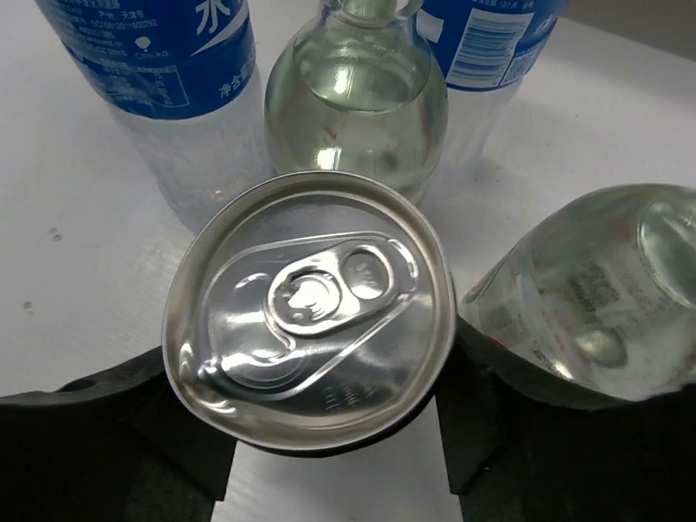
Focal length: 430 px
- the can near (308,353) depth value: 86 millimetres.
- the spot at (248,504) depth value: 191 millimetres.
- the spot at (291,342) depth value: 86 millimetres.
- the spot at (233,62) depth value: 148 millimetres.
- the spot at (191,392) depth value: 84 millimetres.
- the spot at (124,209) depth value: 242 millimetres.
